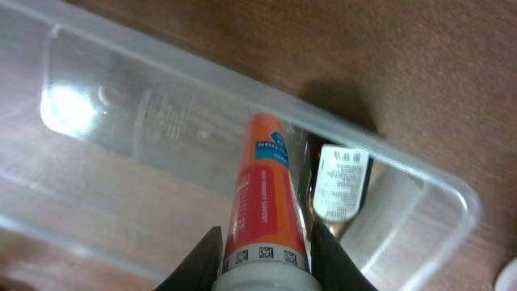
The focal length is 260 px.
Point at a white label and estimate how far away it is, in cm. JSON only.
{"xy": [343, 161], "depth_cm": 18.8}
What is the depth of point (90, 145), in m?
0.249
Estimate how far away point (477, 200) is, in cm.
23.6
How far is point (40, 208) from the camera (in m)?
0.282
